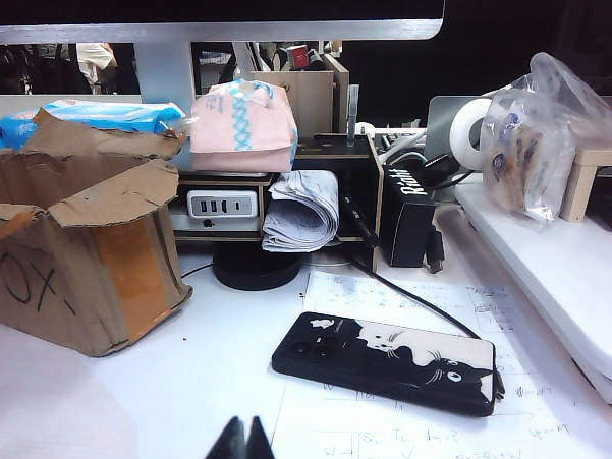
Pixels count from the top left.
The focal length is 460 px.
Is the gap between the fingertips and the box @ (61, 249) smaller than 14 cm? no
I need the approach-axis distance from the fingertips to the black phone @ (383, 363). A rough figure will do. ~0.20 m
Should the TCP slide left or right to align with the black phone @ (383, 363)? right
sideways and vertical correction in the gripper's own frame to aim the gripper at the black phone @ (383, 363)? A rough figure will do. 0.08 m to the right, 0.19 m down
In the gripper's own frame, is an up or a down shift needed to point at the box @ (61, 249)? down
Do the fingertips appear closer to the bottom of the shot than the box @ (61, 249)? yes
